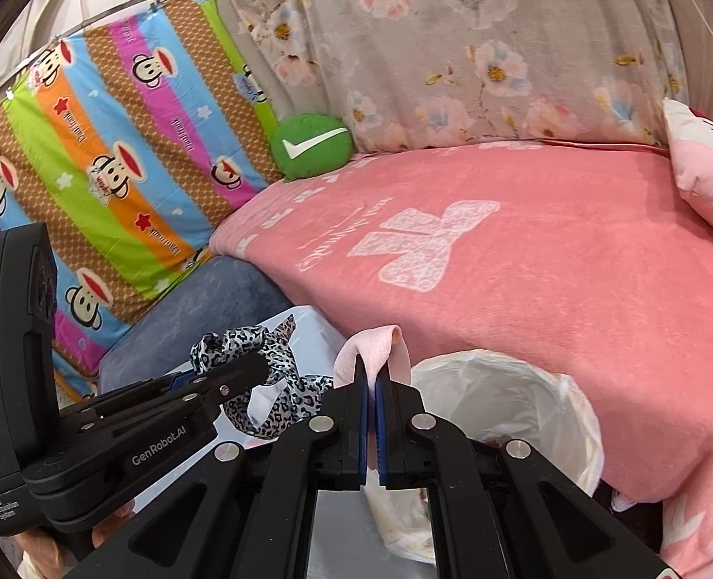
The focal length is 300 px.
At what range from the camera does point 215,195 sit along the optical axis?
1.05 m

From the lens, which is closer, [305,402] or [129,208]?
[305,402]

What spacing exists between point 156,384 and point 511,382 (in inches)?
14.00

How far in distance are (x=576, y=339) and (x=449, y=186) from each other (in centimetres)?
48.2

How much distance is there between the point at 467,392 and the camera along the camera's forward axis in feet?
1.19

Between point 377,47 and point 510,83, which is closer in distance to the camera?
point 510,83

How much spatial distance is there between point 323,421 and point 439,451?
1.32 inches

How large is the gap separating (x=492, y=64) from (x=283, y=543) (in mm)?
916

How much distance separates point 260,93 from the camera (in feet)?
3.47

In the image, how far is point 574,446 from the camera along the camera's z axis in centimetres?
22.0

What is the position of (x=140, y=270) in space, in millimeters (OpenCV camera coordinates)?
(-791, -71, 894)

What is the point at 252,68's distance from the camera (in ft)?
3.19

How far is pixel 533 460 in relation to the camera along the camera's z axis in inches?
2.29

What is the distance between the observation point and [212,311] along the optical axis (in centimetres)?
79.4

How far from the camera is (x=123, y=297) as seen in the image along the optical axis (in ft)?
2.83

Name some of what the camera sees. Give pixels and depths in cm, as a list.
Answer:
- pink cloth (375, 349): 11.8 cm
- white-lined trash bin (577, 418): 22.0 cm

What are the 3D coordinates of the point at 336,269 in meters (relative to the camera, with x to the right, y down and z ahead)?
(-0.037, -0.036, 0.543)

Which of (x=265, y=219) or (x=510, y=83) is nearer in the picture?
(x=510, y=83)
